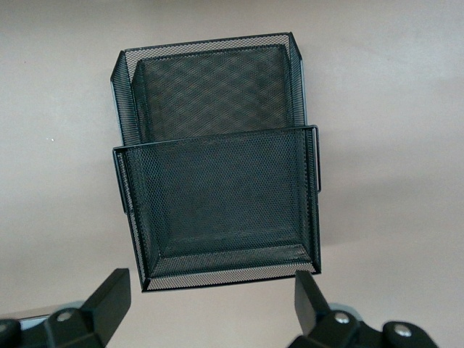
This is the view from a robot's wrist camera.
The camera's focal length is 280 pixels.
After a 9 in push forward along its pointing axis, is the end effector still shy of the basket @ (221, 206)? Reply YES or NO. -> YES
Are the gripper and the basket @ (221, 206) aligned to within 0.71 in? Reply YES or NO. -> NO
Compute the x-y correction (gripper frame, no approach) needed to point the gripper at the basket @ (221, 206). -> left by 0.3 in, down by 1.4 in
